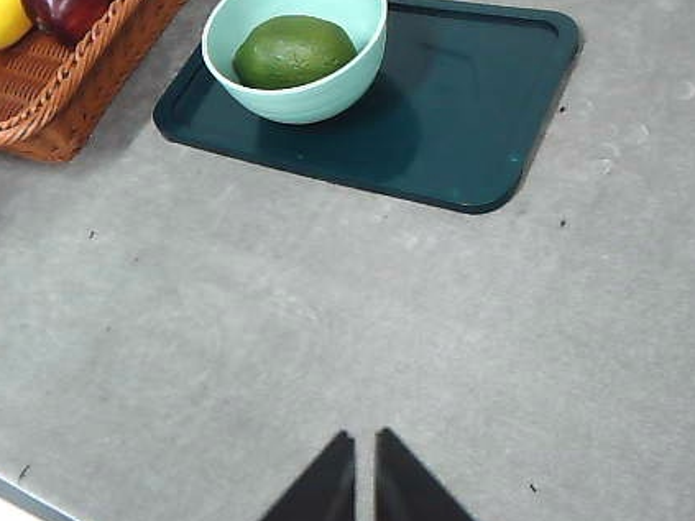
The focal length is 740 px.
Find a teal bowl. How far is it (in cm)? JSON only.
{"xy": [296, 104], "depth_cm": 44.9}
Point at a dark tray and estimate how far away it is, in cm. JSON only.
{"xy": [464, 101], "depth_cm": 47.6}
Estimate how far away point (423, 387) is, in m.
0.39
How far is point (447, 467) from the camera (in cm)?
36.2
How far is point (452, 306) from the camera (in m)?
0.41
